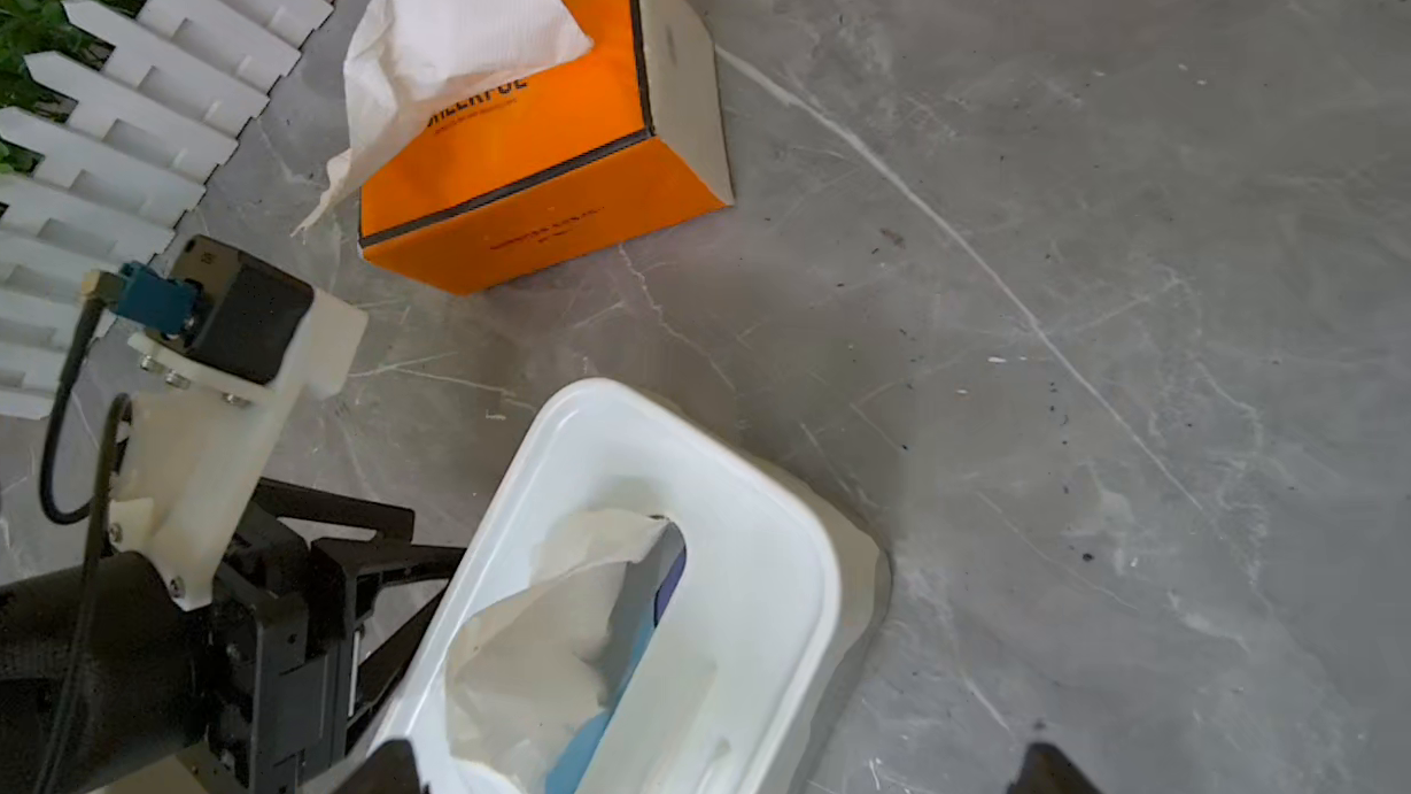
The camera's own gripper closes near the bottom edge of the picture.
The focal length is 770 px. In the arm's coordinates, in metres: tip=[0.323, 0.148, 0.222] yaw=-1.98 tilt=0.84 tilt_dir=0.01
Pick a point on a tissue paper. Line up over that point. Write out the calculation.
Tissue paper: at (530, 661)
Going straight down, the gripper lands at: (951, 652)
Offset right in the image ≈ -0.104 m
Offset up in the image ≈ 0.002 m
Image right, in the arm's axes = (cos(yaw), sin(yaw)) = (cos(-1.98), sin(-1.98)) = (-0.398, -0.917)
Image up, in the arm's axes = (-sin(yaw), cos(yaw)) = (0.917, -0.398)
Move = offset right * image right + offset up * image up = -0.104 * (-0.398, -0.917) + 0.002 * (0.917, -0.398) = (0.043, 0.095) m
Target = tip + move = (0.323, 0.148) + (0.043, 0.095) = (0.366, 0.243) m
Distance to move = sqrt(0.043^2 + 0.095^2) = 0.104 m
Lined up before the move (within 0.02 m)? 0.104 >= 0.02, so no
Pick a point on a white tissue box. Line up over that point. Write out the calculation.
White tissue box: at (781, 601)
Going straight down, the gripper lands at: (951, 652)
Offset right in the image ≈ -0.038 m
Offset up in the image ≈ 0.017 m
Image right, in the arm's axes = (cos(yaw), sin(yaw)) = (cos(-1.98), sin(-1.98)) = (-0.398, -0.917)
Image up, in the arm's axes = (-sin(yaw), cos(yaw)) = (0.917, -0.398)
Move = offset right * image right + offset up * image up = -0.038 * (-0.398, -0.917) + 0.017 * (0.917, -0.398) = (0.031, 0.028) m
Target = tip + move = (0.323, 0.148) + (0.031, 0.028) = (0.354, 0.176) m
Distance to move = sqrt(0.031^2 + 0.028^2) = 0.042 m
Lined up before the move (within 0.02 m)? 0.042 >= 0.02, so no
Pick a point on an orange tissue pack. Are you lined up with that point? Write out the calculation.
Orange tissue pack: at (530, 171)
Going straight down, the gripper lands at: (951, 652)
Offset right in the image ≈ -0.141 m
Offset up in the image ≈ 0.172 m
Image right, in the arm's axes = (cos(yaw), sin(yaw)) = (cos(-1.98), sin(-1.98)) = (-0.398, -0.917)
Image up, in the arm's axes = (-sin(yaw), cos(yaw)) = (0.917, -0.398)
Move = offset right * image right + offset up * image up = -0.141 * (-0.398, -0.917) + 0.172 * (0.917, -0.398) = (0.214, 0.061) m
Target = tip + move = (0.323, 0.148) + (0.214, 0.061) = (0.537, 0.209) m
Distance to move = sqrt(0.214^2 + 0.061^2) = 0.223 m
Lined up (within 0.02 m)? 0.223 >= 0.02, so no
